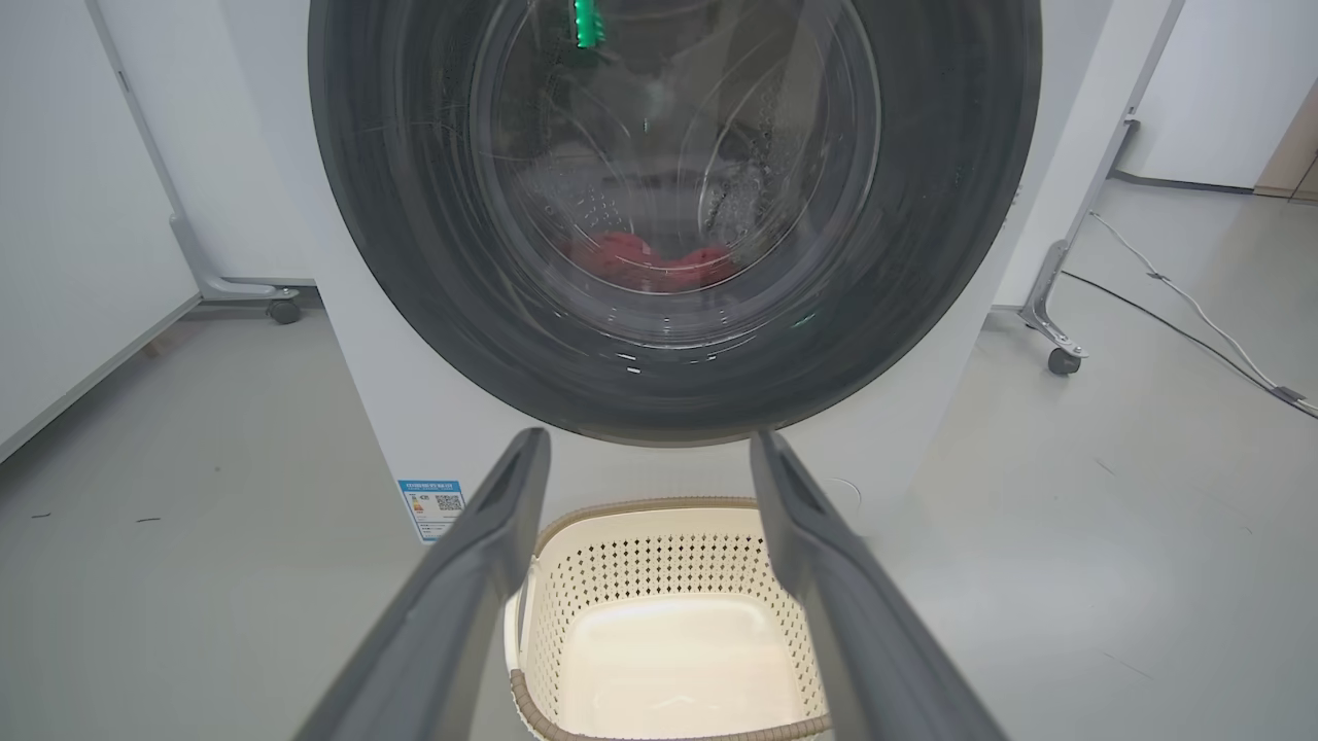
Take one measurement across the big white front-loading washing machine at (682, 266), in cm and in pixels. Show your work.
Actual size ≈ 56.0 cm
Opposite edges: (312, 266), (1004, 266)
Size in pixels = 1004 − 312 = 692 px
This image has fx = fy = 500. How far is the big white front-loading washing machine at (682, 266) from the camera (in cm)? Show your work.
Distance = focal length × actual size / size in pixels = 500 × 56.0 / 692 = 40.5 cm
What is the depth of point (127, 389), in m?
0.86
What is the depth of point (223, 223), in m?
0.96
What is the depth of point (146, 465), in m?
0.71
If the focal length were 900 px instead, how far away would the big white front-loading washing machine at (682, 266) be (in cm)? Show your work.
Distance = focal length × actual size / size in pixels = 900 × 56.0 / 692 = 72.8 cm
